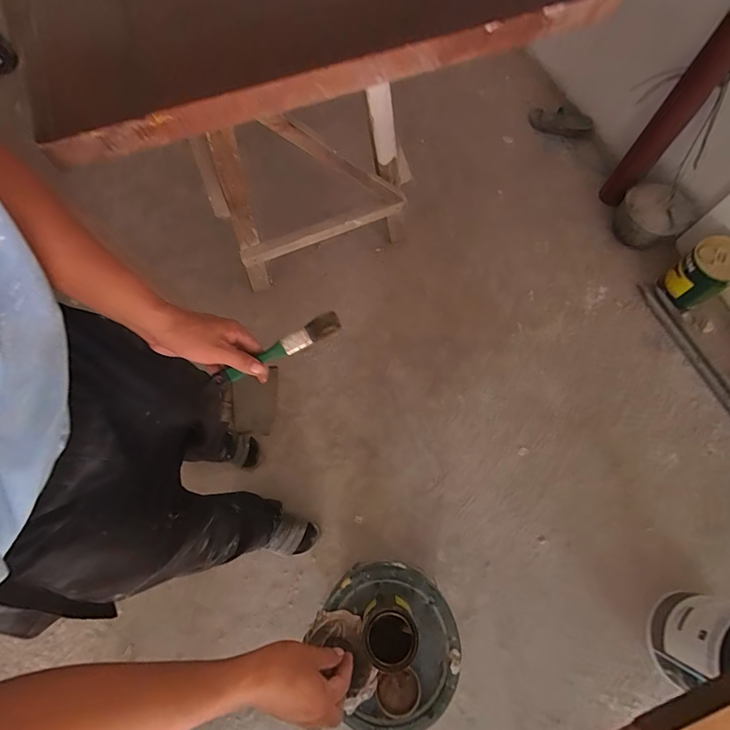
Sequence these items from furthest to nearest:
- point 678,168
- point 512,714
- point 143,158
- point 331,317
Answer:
point 143,158
point 678,168
point 512,714
point 331,317

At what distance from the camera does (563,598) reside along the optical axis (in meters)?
1.150

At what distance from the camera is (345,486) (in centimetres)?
126.7

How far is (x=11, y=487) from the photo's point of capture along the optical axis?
303 millimetres

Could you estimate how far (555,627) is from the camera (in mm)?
1127

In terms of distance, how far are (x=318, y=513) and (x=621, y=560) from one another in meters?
0.932

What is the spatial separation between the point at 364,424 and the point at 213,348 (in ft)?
3.046

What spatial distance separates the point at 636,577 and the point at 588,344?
75.5cm

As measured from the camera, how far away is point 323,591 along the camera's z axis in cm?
115.0

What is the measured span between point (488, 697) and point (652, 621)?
52.4 cm

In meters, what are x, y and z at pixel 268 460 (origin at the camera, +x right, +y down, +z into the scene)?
(-0.317, 0.316, 1.281)

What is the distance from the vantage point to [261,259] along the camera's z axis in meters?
1.251

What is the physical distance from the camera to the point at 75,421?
45.3 cm

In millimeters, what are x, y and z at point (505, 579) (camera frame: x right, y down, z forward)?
(423, 646, 1170)

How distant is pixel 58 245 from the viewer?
1.238 feet

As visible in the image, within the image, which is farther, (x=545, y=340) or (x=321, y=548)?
(x=545, y=340)

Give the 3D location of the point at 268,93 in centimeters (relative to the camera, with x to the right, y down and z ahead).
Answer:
(-12.5, -35.1, 50.2)

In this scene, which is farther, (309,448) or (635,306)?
(635,306)

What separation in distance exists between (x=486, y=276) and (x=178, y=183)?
4.461 feet

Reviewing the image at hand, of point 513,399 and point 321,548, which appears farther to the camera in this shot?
point 513,399

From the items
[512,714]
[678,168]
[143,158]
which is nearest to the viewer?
[512,714]

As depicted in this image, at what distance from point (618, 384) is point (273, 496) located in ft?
4.029

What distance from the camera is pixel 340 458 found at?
4.252ft
